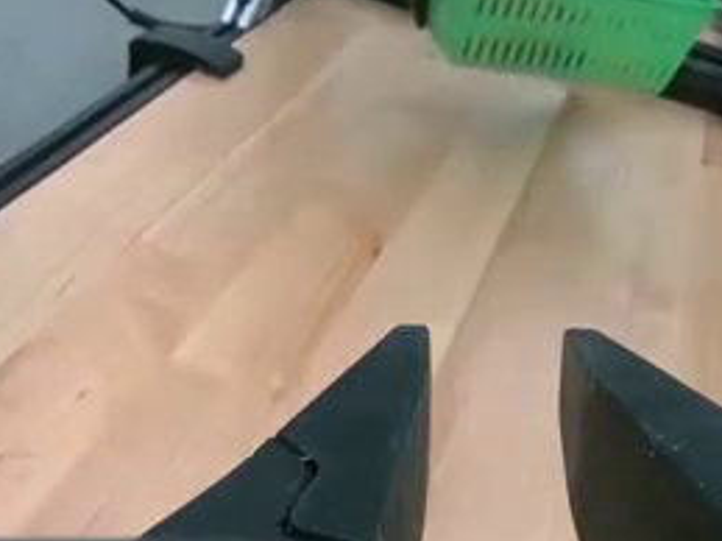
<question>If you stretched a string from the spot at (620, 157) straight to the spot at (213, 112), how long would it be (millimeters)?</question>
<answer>~236mm.</answer>
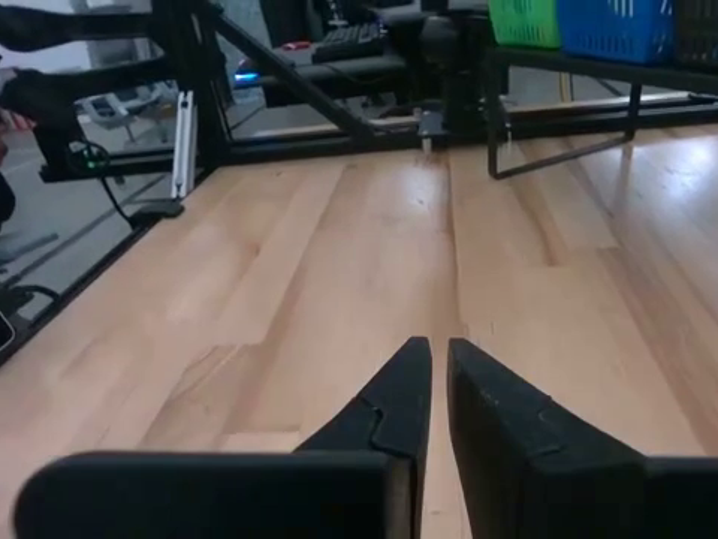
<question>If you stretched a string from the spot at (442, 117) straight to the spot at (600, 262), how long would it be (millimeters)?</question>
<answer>~399mm.</answer>
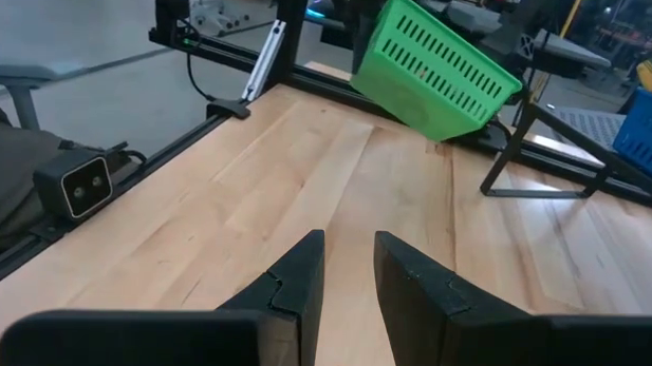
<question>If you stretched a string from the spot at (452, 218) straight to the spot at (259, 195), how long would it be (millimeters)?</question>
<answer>~237mm.</answer>
